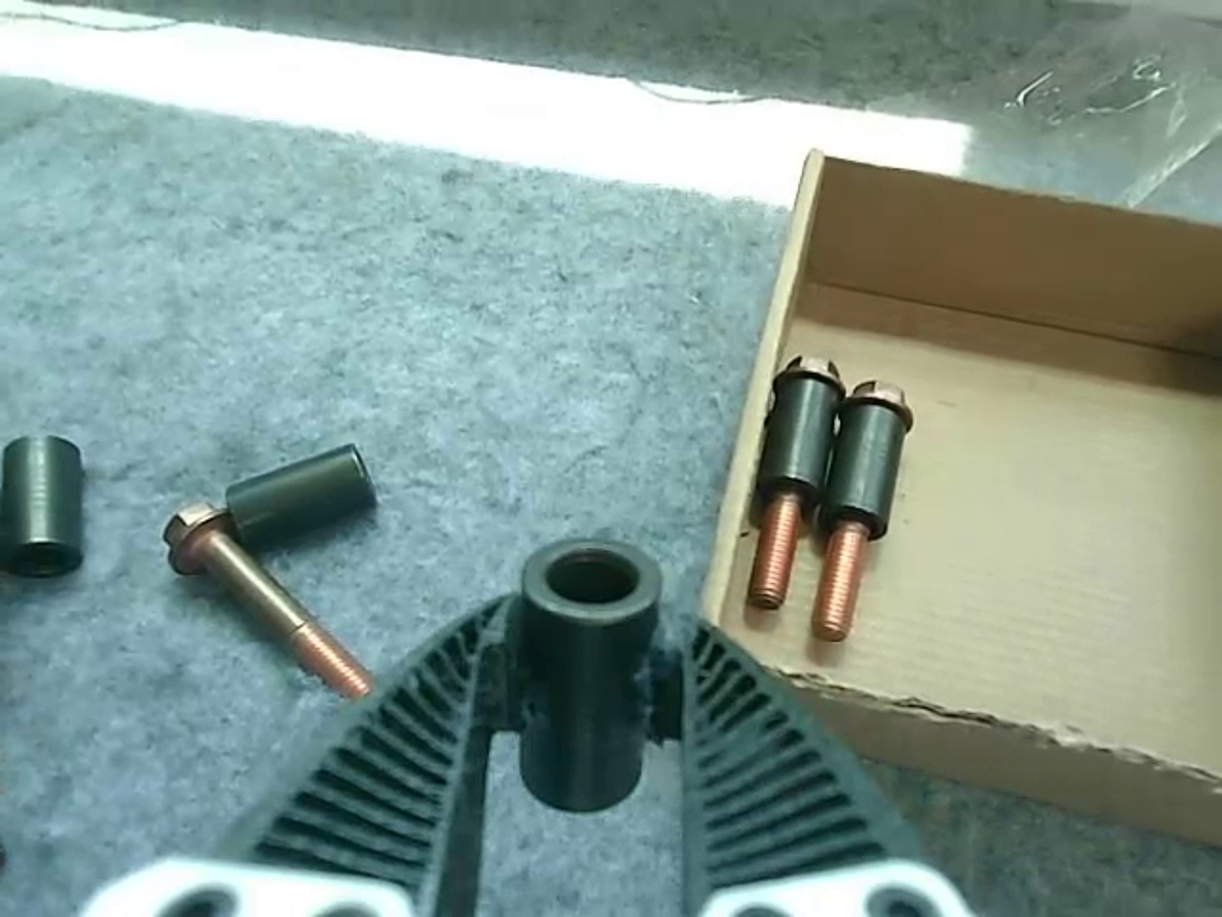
### Suppose another picture is butted against this photo's left edge. Is the copper bolt located at (201, 543) nearer that shared border than the opposite edge?
yes

### For a narrow frame that holds only half the photo, right or left, which half should go in so the cardboard box located at (1033, 650) is included?
right

